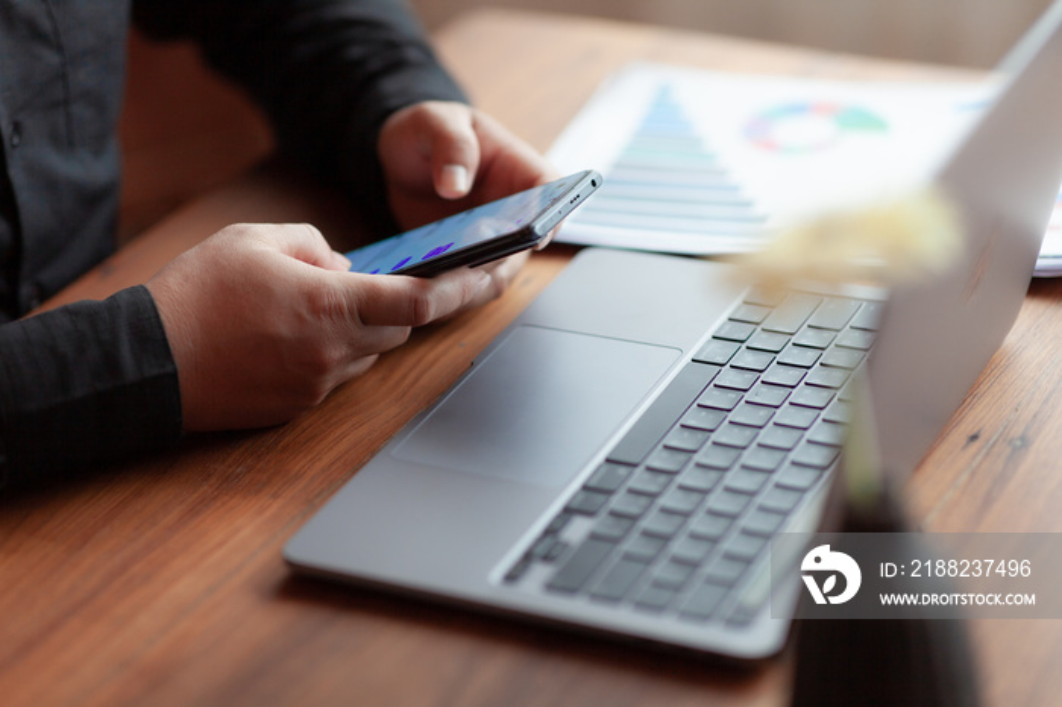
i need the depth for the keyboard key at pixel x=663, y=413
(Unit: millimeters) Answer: approx. 751 millimeters
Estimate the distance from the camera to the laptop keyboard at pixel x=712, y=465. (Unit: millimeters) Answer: approx. 709 millimeters
